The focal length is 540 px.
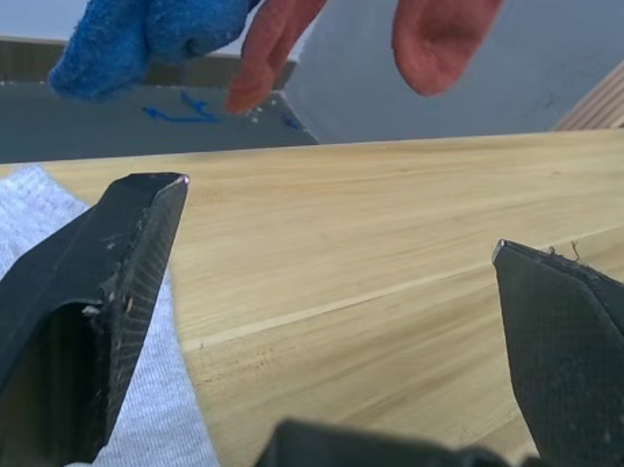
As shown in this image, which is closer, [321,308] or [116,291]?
[116,291]

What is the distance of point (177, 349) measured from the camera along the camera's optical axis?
233 mm

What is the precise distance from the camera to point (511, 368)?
0.098m

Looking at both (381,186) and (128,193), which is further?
(381,186)

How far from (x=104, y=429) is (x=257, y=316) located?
189mm

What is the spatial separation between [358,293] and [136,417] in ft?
0.399

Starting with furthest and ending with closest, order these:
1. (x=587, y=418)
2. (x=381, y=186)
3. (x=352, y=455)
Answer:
1. (x=381, y=186)
2. (x=587, y=418)
3. (x=352, y=455)

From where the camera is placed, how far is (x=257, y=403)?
233 mm

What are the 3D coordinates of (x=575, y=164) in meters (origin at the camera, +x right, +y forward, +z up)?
(0.198, 0.402, 0.052)

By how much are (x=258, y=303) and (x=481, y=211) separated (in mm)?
163

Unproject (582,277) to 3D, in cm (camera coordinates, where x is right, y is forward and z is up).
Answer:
(4.0, 8.0, -0.7)

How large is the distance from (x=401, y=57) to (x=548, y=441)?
254 millimetres

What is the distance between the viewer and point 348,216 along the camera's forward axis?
31.3cm

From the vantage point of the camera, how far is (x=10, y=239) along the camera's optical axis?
0.749ft

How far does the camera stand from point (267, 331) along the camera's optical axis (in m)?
0.255

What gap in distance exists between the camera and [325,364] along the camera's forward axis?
252 millimetres

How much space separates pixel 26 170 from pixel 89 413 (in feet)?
0.693

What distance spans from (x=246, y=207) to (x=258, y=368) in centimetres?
9.4

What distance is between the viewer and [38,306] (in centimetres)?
6.2

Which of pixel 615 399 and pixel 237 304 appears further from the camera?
pixel 237 304

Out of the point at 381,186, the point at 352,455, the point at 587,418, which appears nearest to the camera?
the point at 352,455

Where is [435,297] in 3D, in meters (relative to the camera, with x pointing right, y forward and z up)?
(0.066, 0.291, -0.035)

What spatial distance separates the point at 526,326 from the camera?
93mm
